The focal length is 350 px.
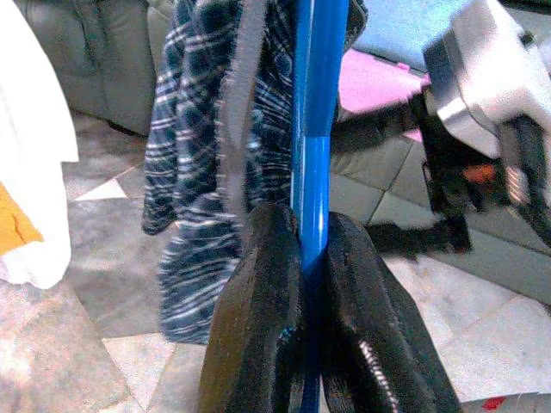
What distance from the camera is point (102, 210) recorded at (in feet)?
3.357

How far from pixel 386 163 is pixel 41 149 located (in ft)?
2.375

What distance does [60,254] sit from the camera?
0.807m

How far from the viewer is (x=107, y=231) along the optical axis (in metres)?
0.977

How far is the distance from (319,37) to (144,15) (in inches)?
38.98

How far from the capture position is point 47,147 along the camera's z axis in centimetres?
63.6

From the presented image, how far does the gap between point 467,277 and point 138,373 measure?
0.906 m

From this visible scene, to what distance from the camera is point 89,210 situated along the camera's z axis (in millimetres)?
1017

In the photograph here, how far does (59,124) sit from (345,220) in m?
0.707

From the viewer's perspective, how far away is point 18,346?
0.744m

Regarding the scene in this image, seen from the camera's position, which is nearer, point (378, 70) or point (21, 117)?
point (21, 117)

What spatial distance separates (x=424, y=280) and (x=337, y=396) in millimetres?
1023

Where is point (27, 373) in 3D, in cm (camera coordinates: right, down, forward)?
(-51.0, 34.2, 71.1)

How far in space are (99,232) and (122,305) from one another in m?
0.245

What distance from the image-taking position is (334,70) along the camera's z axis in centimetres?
7.7

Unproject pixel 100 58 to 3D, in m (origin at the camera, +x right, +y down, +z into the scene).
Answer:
(-0.530, -0.440, 1.036)

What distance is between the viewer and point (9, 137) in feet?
1.923

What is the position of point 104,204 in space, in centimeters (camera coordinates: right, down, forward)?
(-51.8, -0.6, 104.0)

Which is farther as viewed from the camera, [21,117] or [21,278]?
[21,278]

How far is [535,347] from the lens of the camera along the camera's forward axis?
0.903m

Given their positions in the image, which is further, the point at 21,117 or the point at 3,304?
the point at 3,304
